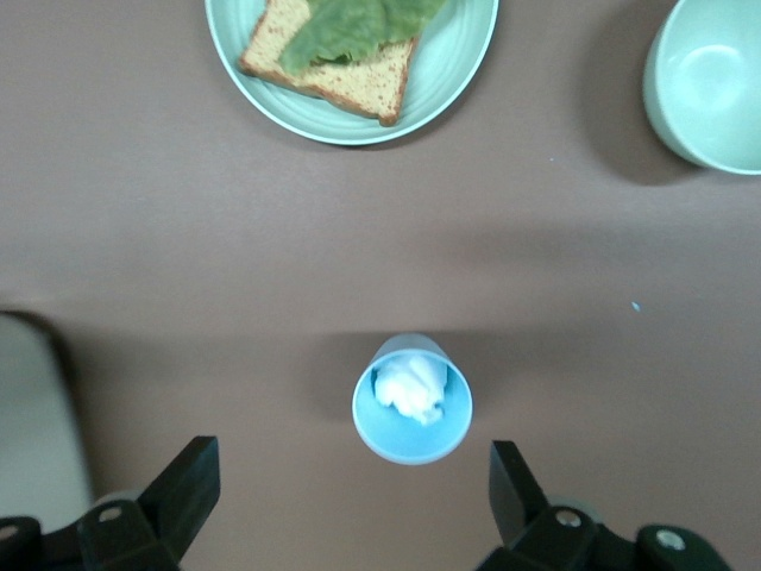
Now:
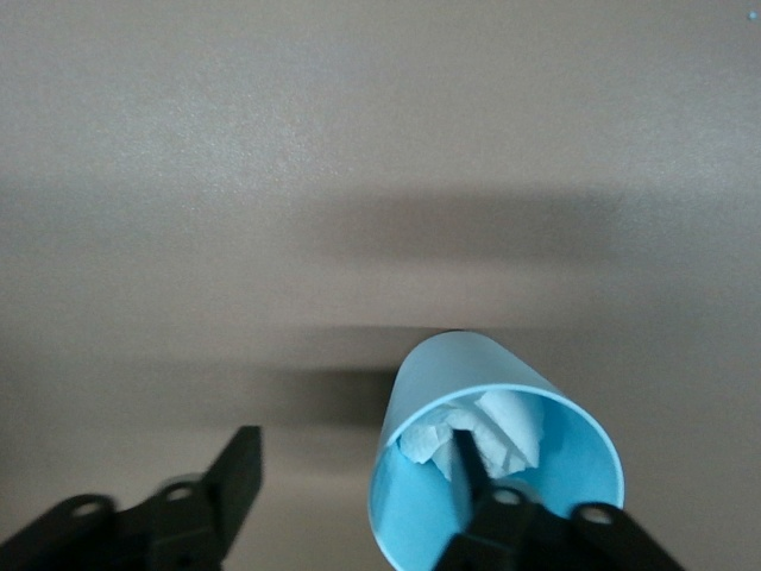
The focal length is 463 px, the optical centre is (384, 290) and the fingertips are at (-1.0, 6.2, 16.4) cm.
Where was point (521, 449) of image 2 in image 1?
[434, 390]
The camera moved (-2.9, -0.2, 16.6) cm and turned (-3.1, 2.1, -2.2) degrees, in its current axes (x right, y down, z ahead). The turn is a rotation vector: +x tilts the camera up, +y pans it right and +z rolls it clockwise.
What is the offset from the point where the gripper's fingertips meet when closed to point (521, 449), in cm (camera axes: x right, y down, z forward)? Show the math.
Same point in image 1: (434, 390)
Lens distortion: small
Corrected for the turn = (434, 390) rotated by (3.1, -2.1, 2.2) degrees = (413, 365)
Shift in x = 413 - 521 = -108 px
Pixels from centre = 413 - 384 = 29 px
Depth = (focal length * move right - pixels from centre * move ahead) / shift = (463 * (-2.9) - 29 * 16.6) / (-108) = (-1342.7 - 481.4) / (-108) = -1824.1 / (-108) = 16.9 cm
Right of the camera = (x - centre x) * depth / focal length = (521 - 384) * 16.9 / 463 = 5.0 cm
Down from the camera = (y - centre y) * depth / focal length = (449 - 290) * 16.9 / 463 = 5.8 cm
From the fingertips = (right, down, depth) - fingertips = (5.0, 5.8, 16.9) - (-1.0, 6.2, 16.4) = (6.0, -0.4, 0.5) cm
Is that point where the fingertips would close? no
